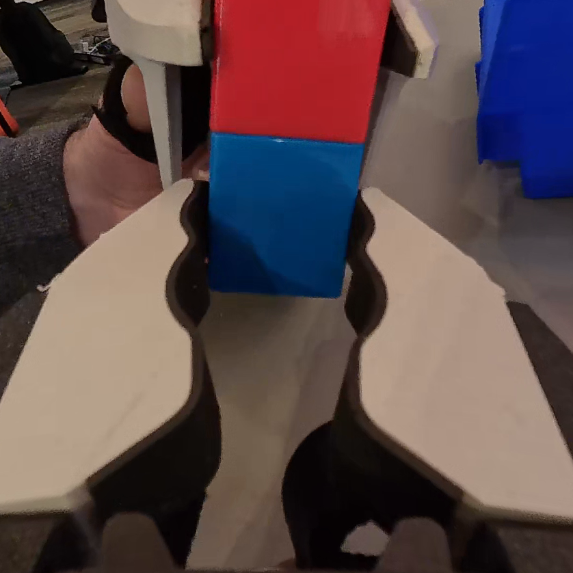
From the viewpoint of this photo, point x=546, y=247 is 9 inches away.
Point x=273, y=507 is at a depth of 7 inches.
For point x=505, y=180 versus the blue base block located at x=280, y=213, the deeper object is point x=505, y=180.
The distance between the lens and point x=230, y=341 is 10 inches.
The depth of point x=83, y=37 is 151 inches.
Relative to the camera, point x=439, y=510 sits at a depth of 3 inches.
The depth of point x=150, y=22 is 4 inches.
